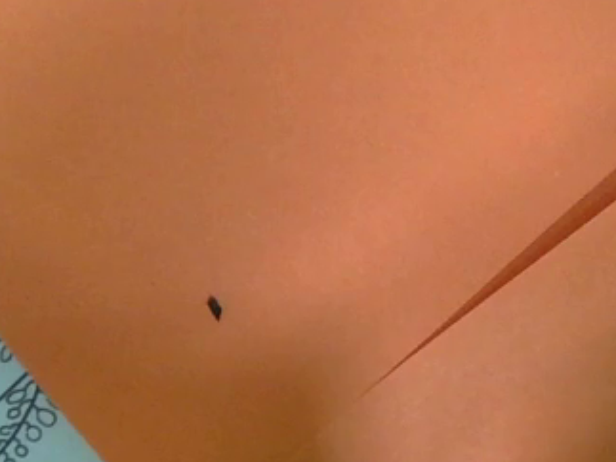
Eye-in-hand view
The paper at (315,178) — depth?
0.082 meters
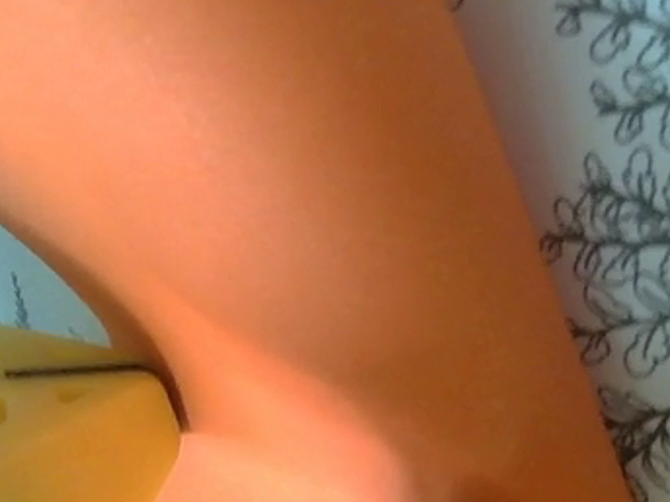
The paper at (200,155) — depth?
0.087 meters
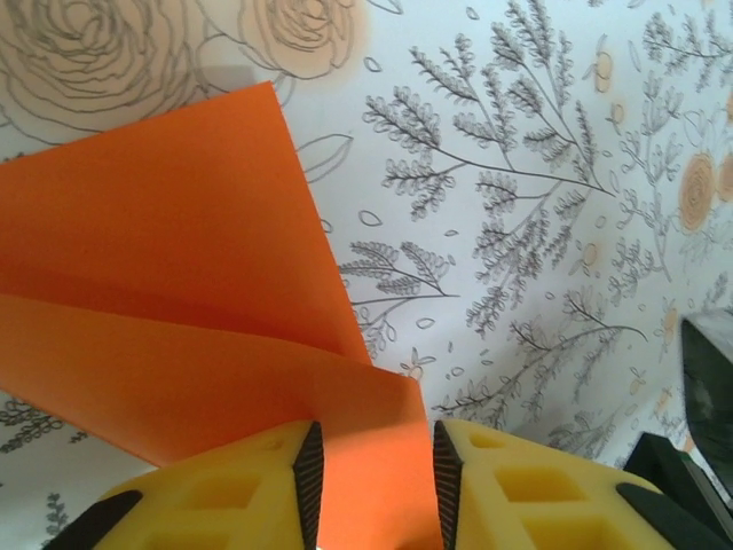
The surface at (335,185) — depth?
0.107 meters
